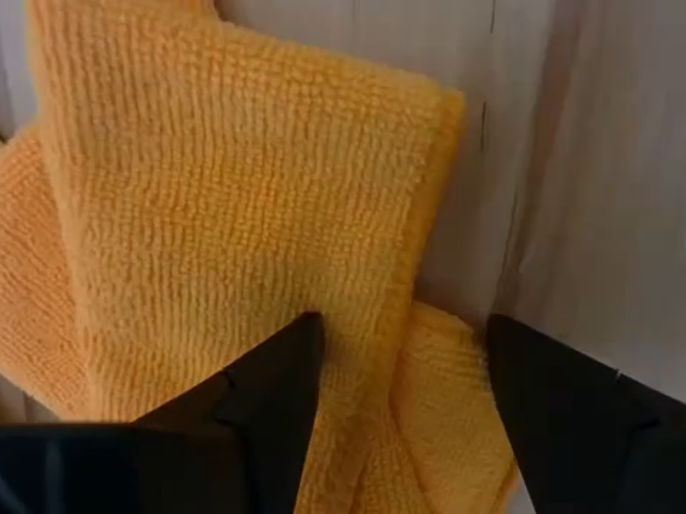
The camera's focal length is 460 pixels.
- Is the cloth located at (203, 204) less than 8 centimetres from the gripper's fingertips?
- Yes
